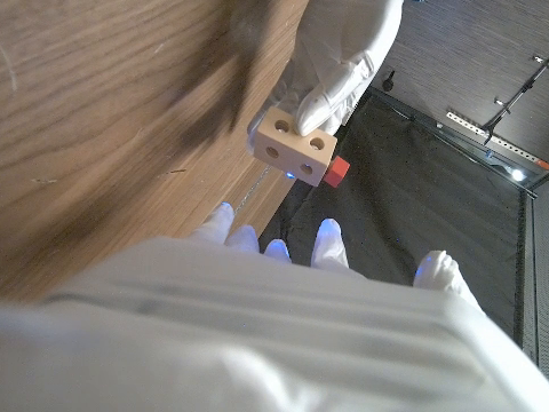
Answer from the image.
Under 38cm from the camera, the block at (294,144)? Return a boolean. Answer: true
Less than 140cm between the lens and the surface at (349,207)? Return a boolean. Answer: true
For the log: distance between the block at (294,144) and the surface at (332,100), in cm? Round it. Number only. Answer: 5
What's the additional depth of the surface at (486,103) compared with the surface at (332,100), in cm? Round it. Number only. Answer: 153
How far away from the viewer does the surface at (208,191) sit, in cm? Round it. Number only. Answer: 35
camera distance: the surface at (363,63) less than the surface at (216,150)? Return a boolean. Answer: true
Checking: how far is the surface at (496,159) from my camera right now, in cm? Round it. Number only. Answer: 192
